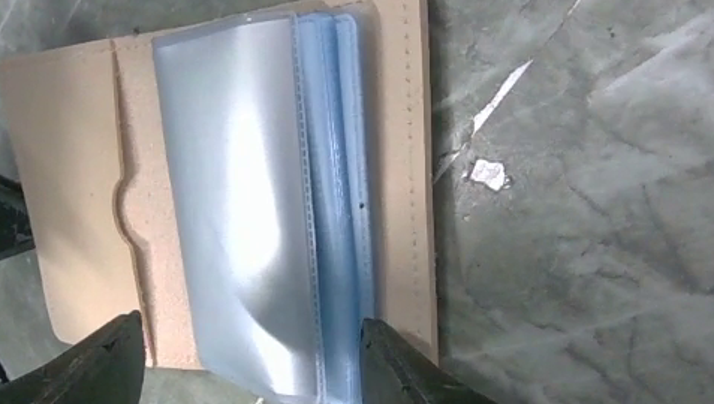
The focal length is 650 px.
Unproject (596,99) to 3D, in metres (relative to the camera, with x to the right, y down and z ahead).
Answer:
(0.043, -0.018, 0.126)

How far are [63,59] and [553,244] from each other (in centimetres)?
15.4

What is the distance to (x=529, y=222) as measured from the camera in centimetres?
13.7

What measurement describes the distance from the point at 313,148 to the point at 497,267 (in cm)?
4.8

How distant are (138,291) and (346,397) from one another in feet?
0.269

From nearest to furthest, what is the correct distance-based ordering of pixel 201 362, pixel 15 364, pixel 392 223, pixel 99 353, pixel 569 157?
pixel 99 353
pixel 569 157
pixel 392 223
pixel 201 362
pixel 15 364

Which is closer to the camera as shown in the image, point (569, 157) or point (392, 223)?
point (569, 157)

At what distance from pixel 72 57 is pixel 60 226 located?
0.191 feet

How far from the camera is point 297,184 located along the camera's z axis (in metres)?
0.150

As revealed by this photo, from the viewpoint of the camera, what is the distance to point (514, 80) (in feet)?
0.441

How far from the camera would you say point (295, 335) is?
0.158m

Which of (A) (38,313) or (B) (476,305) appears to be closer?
(B) (476,305)

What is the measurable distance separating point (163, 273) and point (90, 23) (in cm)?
8.9

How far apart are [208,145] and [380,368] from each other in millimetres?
76

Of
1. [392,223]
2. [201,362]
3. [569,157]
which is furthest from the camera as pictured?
[201,362]

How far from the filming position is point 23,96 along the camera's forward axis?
0.209 metres

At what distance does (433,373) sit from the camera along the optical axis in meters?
0.107

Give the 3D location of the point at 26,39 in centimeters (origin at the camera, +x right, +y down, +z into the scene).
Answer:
(-12.7, -6.2, 23.9)

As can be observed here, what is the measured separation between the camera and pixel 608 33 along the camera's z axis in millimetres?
123

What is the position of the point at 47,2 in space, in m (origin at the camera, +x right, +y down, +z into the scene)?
(-0.111, -0.072, 0.225)

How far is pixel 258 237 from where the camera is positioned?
15.8cm

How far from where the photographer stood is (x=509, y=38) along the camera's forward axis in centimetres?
13.4

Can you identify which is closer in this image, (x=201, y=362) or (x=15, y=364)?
(x=201, y=362)
